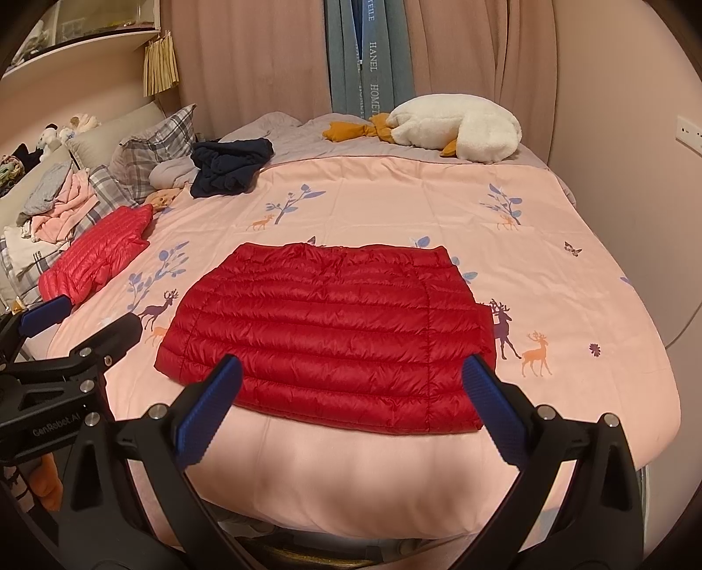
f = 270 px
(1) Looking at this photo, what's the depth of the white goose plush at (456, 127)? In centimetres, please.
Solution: Approximately 74.0 centimetres
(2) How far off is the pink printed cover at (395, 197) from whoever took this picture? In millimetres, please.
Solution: Approximately 696 millimetres
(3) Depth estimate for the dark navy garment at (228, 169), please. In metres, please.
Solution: Approximately 0.783 metres
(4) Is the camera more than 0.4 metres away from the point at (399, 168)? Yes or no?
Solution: Yes
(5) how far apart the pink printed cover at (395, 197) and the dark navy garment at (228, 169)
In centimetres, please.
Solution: Approximately 55.5 centimetres
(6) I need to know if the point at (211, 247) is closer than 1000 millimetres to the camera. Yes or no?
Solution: Yes
